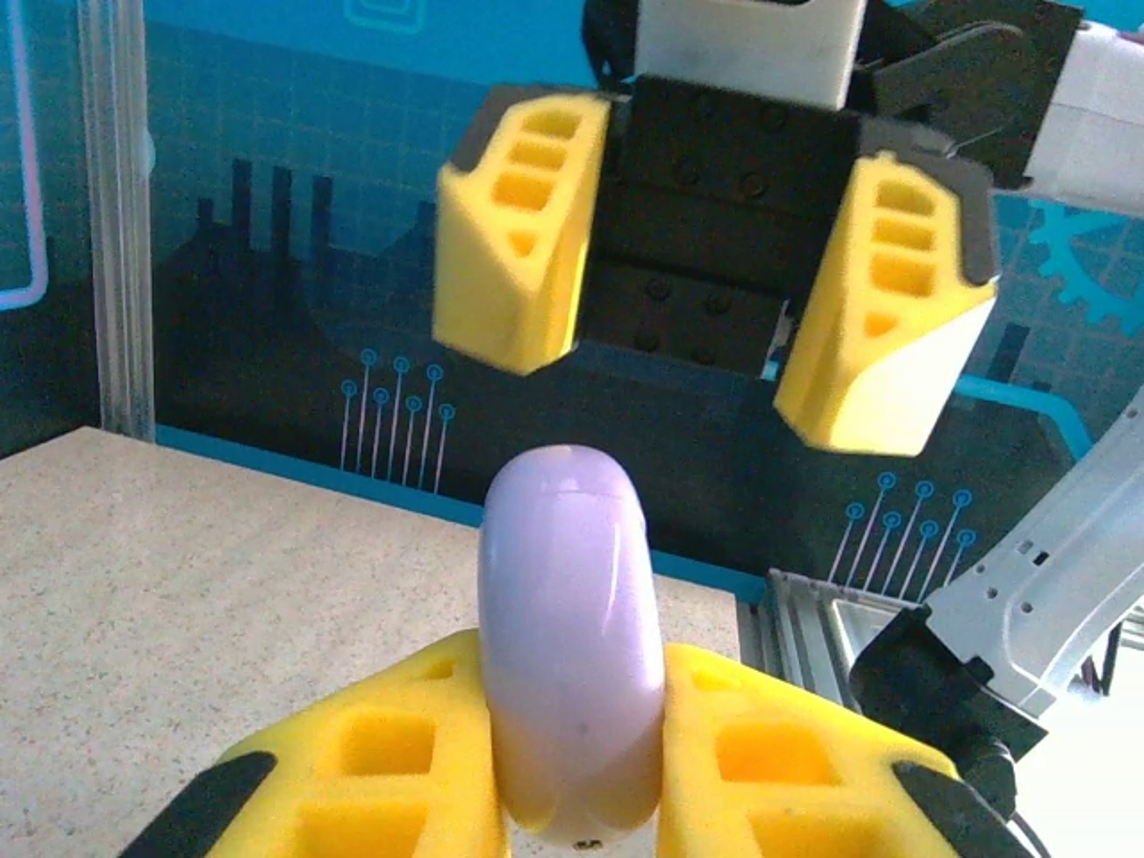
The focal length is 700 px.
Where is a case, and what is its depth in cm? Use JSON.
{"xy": [569, 644], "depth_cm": 6.8}
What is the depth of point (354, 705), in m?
0.07
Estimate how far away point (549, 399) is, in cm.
70.8
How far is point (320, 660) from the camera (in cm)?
48.8
